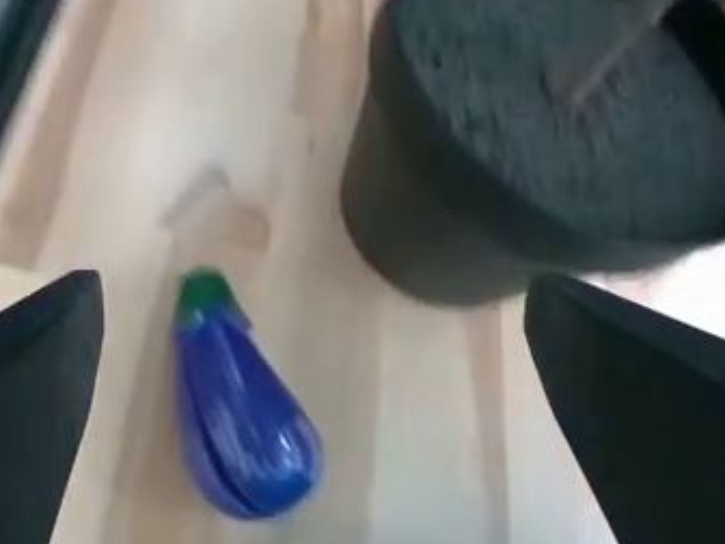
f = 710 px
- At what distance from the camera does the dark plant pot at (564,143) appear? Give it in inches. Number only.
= 7.3
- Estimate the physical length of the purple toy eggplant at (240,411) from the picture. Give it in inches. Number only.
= 2.4
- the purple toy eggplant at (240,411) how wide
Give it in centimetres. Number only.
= 3.0
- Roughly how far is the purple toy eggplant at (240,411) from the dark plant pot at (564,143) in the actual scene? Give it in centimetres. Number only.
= 11.2
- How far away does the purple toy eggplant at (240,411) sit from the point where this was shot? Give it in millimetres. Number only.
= 191
